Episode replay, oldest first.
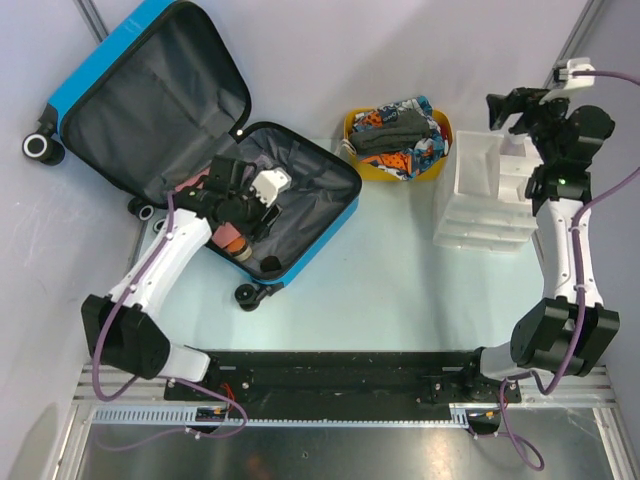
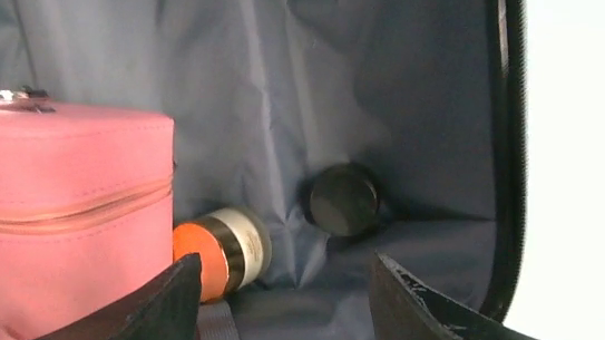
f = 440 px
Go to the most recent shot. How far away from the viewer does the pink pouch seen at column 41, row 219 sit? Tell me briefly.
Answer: That's 18.1 centimeters.
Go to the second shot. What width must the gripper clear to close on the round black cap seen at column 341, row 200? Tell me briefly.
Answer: Just about 4.6 centimeters.
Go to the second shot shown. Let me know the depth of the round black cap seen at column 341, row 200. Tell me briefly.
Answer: Approximately 28.6 centimeters.
